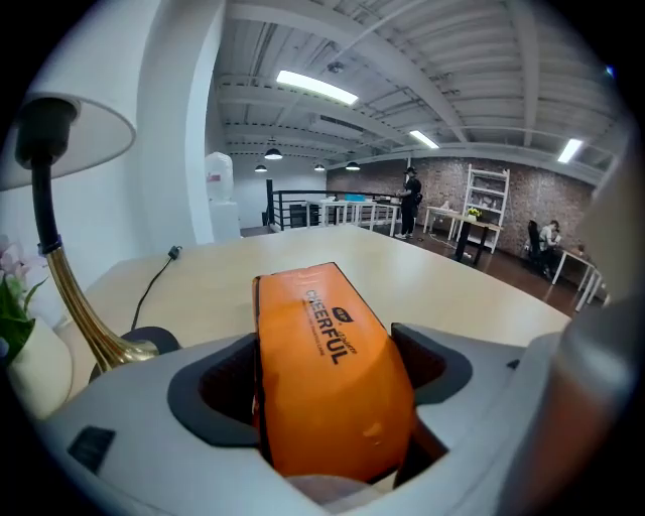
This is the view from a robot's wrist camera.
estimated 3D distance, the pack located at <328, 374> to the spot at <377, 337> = 40mm
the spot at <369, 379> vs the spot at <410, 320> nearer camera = The spot at <369, 379>
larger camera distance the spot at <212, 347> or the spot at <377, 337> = The spot at <377, 337>
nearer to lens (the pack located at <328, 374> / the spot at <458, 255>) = The pack located at <328, 374>
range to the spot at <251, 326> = 165mm
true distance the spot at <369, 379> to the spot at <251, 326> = 149mm
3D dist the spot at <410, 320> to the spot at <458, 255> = 3117mm
